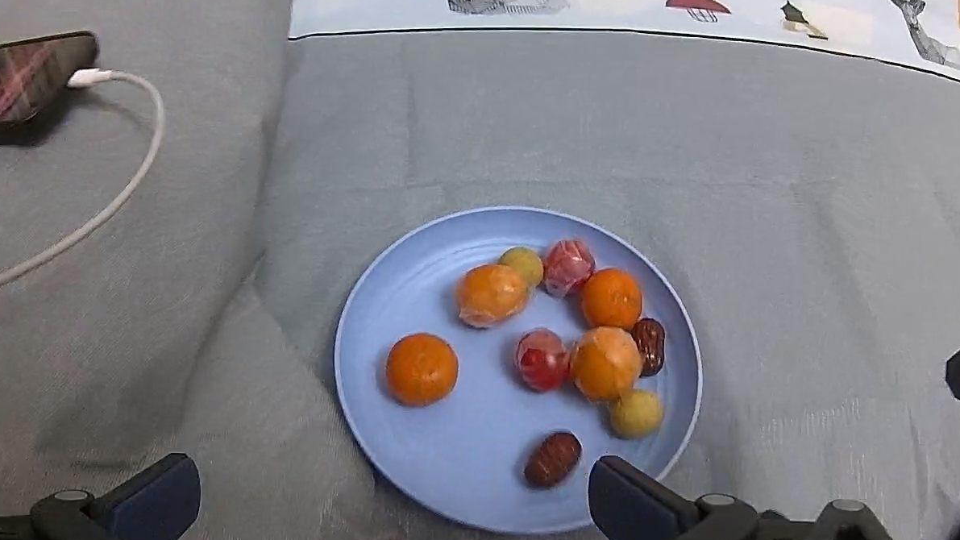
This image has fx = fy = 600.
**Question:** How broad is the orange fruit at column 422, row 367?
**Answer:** 37 mm.

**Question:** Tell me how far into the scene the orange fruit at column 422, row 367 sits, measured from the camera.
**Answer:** 301 mm.

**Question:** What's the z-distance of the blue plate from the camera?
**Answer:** 300 mm.

